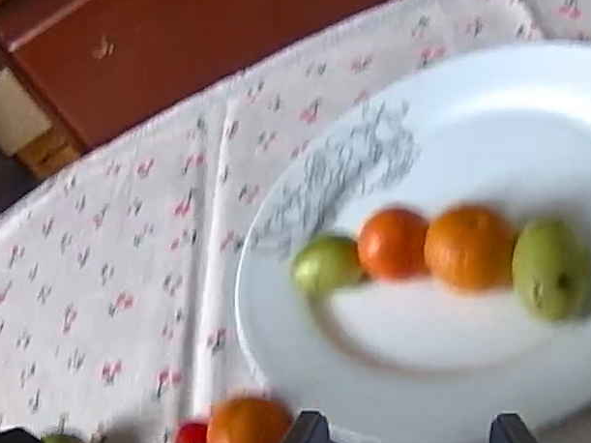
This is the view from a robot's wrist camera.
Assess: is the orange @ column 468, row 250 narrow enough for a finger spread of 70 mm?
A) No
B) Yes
B) Yes
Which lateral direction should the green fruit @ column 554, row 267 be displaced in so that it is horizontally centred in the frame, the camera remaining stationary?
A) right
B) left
B) left
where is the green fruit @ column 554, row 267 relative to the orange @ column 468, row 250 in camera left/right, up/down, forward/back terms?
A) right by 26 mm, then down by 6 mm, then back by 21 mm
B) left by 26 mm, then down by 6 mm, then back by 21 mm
A) right by 26 mm, then down by 6 mm, then back by 21 mm
